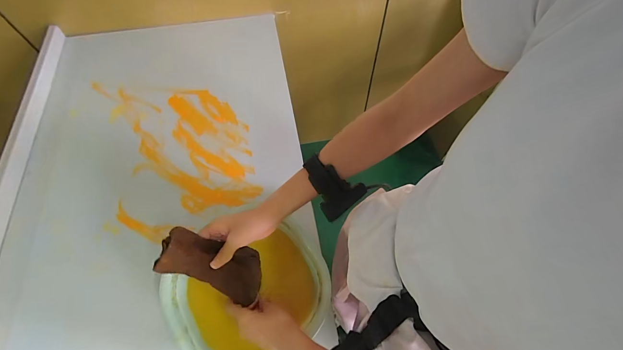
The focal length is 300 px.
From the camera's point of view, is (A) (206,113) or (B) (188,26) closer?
(A) (206,113)

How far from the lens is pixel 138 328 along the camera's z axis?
0.516 meters

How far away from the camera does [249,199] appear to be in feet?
2.018

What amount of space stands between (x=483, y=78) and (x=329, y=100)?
0.989 m

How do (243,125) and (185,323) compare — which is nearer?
(185,323)

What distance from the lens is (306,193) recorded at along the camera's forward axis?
1.334 feet

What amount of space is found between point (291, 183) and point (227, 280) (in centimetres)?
16.6

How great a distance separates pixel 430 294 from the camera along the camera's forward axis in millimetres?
267

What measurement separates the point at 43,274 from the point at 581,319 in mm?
744

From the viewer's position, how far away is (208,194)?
622 mm

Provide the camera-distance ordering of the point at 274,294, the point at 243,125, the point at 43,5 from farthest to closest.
the point at 43,5
the point at 243,125
the point at 274,294

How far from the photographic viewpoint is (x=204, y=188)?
62.7cm

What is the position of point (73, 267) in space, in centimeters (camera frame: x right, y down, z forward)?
(-44.2, 17.1, 54.8)

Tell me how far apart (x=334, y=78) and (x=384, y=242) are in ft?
2.978

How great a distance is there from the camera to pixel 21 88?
100.4cm

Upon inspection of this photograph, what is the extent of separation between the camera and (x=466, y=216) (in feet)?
0.683

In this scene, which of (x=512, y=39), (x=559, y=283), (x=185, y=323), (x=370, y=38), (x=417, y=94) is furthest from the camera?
(x=370, y=38)

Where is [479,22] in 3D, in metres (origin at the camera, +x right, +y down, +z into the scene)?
(0.125, -0.114, 0.220)

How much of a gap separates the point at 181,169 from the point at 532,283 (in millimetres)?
633

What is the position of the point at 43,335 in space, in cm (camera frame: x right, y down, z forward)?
(-45.8, 27.5, 50.5)

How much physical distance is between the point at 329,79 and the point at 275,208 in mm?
864

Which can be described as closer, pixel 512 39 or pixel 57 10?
pixel 512 39

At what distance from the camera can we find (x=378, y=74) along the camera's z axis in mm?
1163
